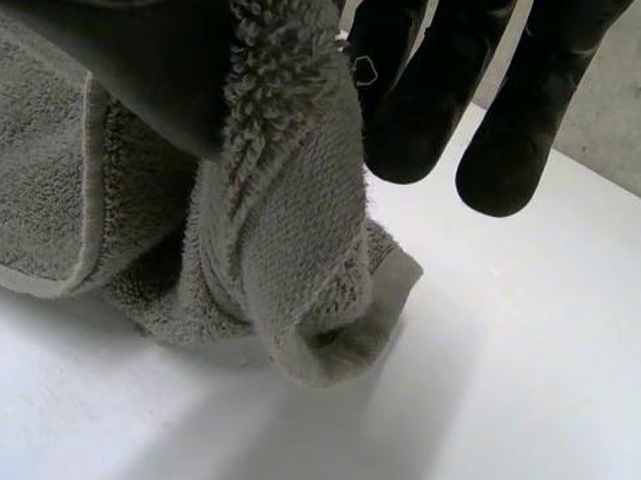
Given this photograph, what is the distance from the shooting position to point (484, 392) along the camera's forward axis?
10.48 inches

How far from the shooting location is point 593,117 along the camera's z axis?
24.38 inches

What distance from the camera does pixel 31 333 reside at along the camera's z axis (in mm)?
202

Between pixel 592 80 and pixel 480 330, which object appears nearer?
pixel 480 330

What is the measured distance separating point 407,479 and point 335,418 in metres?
0.04

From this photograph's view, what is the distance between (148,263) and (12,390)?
0.06m

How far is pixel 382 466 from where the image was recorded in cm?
21.5

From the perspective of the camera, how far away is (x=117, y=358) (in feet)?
0.68

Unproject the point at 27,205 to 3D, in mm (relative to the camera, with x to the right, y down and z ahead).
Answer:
(-116, -14, 207)

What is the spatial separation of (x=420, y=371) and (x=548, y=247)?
216 millimetres

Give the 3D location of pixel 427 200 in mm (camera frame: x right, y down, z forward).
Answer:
(85, -32, 413)

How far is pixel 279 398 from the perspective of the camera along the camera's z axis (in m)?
0.22

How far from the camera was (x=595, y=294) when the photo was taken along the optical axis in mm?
387

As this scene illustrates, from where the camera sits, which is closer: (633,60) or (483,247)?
(483,247)

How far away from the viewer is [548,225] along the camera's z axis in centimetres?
45.8

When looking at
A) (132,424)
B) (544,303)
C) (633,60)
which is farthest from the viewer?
(633,60)

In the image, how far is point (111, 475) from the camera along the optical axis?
17.8 cm

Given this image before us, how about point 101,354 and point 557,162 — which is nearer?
point 101,354

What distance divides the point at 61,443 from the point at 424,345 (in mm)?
174

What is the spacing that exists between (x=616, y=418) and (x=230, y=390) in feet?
0.71

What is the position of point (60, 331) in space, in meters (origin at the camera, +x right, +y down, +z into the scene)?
(-0.101, 0.035, 0.206)

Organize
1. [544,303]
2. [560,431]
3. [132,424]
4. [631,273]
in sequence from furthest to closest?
[631,273], [544,303], [560,431], [132,424]

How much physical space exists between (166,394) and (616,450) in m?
0.23
